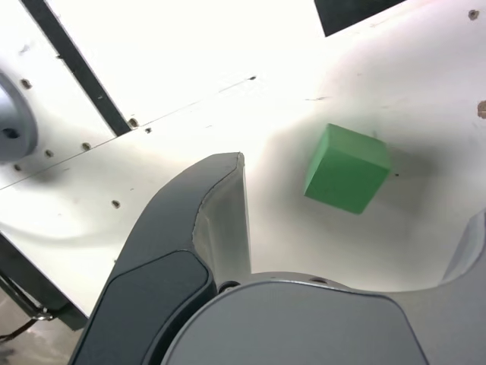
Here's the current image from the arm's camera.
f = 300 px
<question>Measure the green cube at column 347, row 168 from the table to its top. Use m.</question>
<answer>0.040 meters</answer>
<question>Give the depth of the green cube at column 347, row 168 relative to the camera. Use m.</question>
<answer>0.179 meters</answer>
